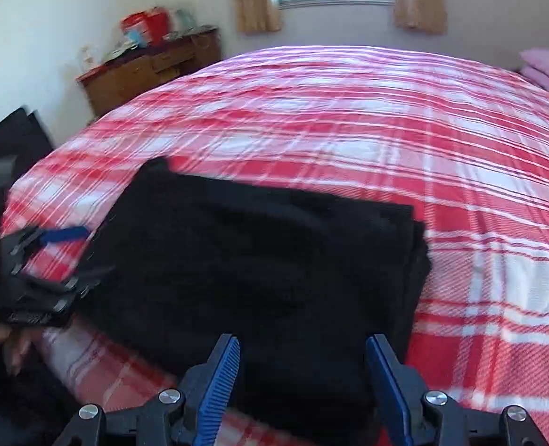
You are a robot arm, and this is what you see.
Query: Looking at this photo, what's the depth of the wooden cabinet seen at column 147, row 71? Use a full sentence.
Result: The distance from the camera to the wooden cabinet seen at column 147, row 71 is 179.5 centimetres.
Query: From the camera's point of view, is the point at column 345, row 146 or the pants seen at column 260, row 269 farther away? Use a full sentence.
Result: Of the pants seen at column 260, row 269 and the point at column 345, row 146, the more remote from the camera is the point at column 345, row 146.
Query: Has the point at column 162, row 379 got more than 8.6 centimetres of space between it and the camera?
Result: yes
Query: distance camera the point at column 501, row 300
Use a full sentence.
Result: The point at column 501, row 300 sits 12.8 centimetres from the camera.
